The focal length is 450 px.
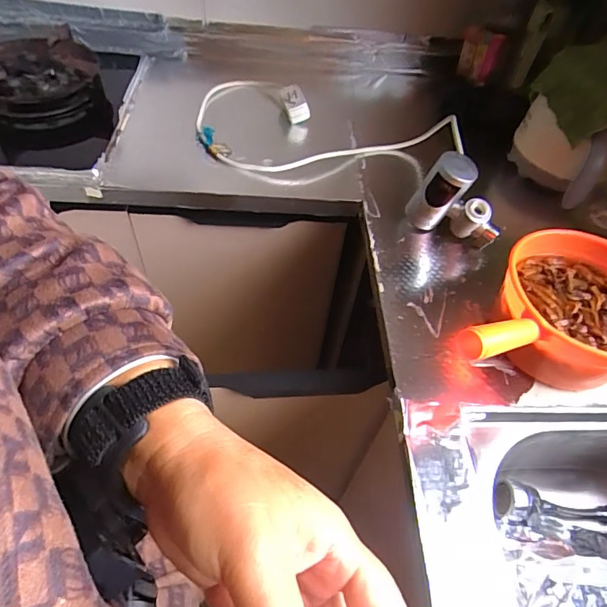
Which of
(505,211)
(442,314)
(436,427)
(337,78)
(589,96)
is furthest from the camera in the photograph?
(337,78)

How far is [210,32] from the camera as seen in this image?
1021 mm

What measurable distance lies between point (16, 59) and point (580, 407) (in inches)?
43.71

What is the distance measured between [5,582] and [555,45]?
1027mm

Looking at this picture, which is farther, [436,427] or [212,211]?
[212,211]

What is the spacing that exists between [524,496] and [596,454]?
114mm

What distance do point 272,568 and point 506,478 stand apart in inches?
22.43

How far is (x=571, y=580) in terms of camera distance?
52.8cm

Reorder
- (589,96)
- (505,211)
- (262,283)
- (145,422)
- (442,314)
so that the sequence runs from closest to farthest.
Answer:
(145,422) < (442,314) < (589,96) < (505,211) < (262,283)

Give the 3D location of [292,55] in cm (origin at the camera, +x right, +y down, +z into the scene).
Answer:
(-2.4, -56.9, 103.9)

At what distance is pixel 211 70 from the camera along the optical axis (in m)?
1.06

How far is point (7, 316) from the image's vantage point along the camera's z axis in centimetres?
21.0

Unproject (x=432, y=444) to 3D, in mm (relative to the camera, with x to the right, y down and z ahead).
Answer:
(143, 157, 503)

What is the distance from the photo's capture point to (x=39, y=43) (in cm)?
90.4

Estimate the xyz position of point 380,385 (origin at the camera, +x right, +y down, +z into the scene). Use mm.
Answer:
(107, 114, 630)

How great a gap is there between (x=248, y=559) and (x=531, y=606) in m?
0.54

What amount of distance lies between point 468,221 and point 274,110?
492 millimetres

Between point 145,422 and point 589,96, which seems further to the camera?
point 589,96

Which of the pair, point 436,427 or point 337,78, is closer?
point 436,427

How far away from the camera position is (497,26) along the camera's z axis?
912mm

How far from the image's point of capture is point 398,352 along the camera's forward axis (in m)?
0.57

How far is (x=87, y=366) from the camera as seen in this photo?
0.655 feet

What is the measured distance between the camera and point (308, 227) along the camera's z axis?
0.85 meters
